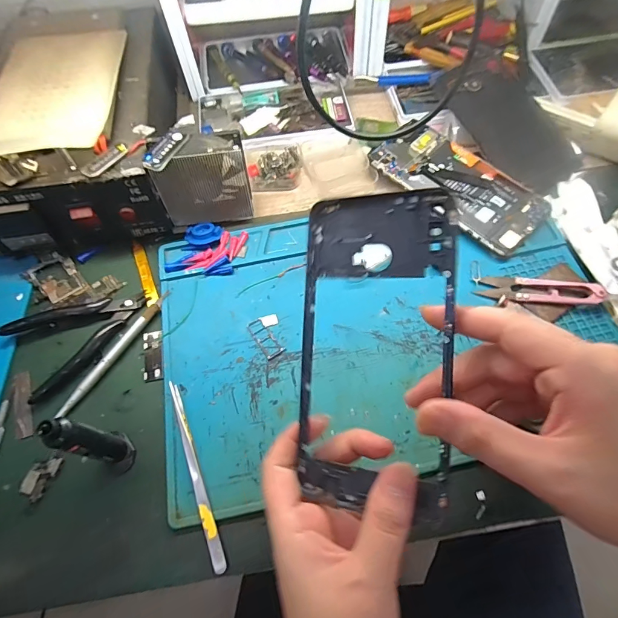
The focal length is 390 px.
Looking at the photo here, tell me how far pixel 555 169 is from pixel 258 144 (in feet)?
1.027

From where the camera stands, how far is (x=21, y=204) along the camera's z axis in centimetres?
32.0

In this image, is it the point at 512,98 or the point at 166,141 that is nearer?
the point at 166,141

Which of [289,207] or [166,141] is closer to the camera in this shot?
[166,141]

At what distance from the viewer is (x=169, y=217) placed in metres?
0.370

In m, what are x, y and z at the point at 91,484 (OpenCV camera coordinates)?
(-0.160, 0.129, 0.287)

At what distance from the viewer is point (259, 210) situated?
0.407 m

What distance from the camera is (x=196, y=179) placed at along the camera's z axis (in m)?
0.347

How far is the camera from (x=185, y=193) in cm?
35.5

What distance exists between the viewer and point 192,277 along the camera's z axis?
14.41 inches

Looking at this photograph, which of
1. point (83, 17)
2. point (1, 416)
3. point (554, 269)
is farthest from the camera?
point (83, 17)

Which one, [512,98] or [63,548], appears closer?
[63,548]

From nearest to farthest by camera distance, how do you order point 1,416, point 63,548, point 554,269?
point 63,548
point 1,416
point 554,269

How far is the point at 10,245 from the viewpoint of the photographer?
0.352 m

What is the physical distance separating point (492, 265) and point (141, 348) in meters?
0.323

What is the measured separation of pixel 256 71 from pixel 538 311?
42.3 cm

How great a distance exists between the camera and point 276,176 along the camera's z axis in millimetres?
413

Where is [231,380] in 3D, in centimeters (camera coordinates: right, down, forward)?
(-6.4, 5.8, 32.1)

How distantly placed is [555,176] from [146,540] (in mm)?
485

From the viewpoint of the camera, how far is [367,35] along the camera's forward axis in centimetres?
44.5

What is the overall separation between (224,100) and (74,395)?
37.7 centimetres

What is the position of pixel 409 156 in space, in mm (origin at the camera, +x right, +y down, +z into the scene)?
(104, -157, 402)

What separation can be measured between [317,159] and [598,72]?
34.7cm
